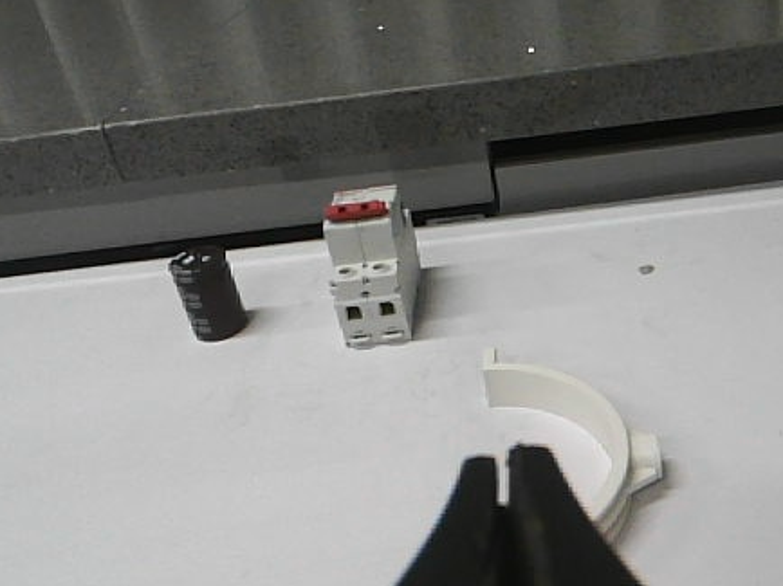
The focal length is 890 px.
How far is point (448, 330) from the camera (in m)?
0.475
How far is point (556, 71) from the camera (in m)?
0.526
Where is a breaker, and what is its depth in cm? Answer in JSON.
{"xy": [370, 237], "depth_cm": 45.5}
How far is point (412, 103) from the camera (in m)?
0.535
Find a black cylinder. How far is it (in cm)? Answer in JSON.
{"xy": [202, 273], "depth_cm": 47.9}
